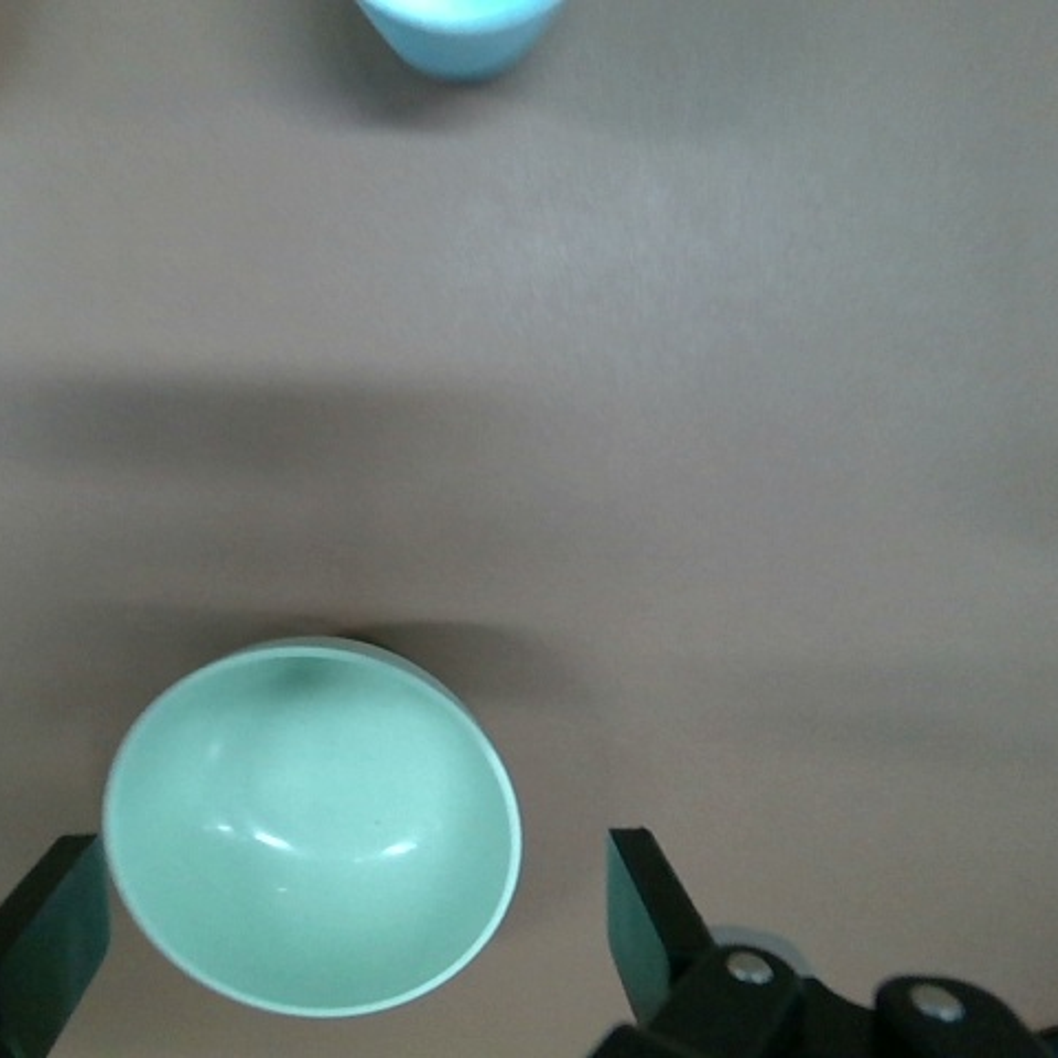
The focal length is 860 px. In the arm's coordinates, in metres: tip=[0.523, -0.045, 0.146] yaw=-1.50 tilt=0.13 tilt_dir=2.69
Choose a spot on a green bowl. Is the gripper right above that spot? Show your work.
Green bowl: at (314, 832)
Where the gripper would land: (406, 606)
Gap right in the picture ≈ -0.036 m
Gap up in the picture ≈ -0.089 m
Picture right, in the arm's axes = (cos(yaw), sin(yaw)) = (cos(-1.50), sin(-1.50)) = (0.071, -0.997)
Picture up, in the arm's axes = (-sin(yaw), cos(yaw)) = (0.997, 0.071)
Move = gap right × picture right + gap up × picture up = -0.036 × (0.071, -0.997) + (-0.089) × (0.997, 0.071) = (-0.091, 0.030) m
Goal = tip + move = (0.523, -0.045) + (-0.091, 0.030) = (0.432, -0.015) m
Length of the move = √((-0.091)² + 0.030²) = 0.096 m
Lined up (within 0.02 m)? 0.096 ≥ 0.02, so no
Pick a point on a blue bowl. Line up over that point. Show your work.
Blue bowl: at (446, 38)
Where the gripper would land: (406, 606)
Gap right in the picture ≈ 0.015 m
Gap up in the picture ≈ 0.166 m
Picture right, in the arm's axes = (cos(yaw), sin(yaw)) = (cos(-1.50), sin(-1.50)) = (0.071, -0.997)
Picture up, in the arm's axes = (-sin(yaw), cos(yaw)) = (0.997, 0.071)
Move = gap right × picture right + gap up × picture up = 0.015 × (0.071, -0.997) + 0.166 × (0.997, 0.071) = (0.167, -0.003) m
Goal = tip + move = (0.523, -0.045) + (0.167, -0.003) = (0.690, -0.048) m
Length of the move = √(0.167² + (-0.003)²) = 0.167 m
Already lined up (within 0.02 m)? 0.167 ≥ 0.02, so no
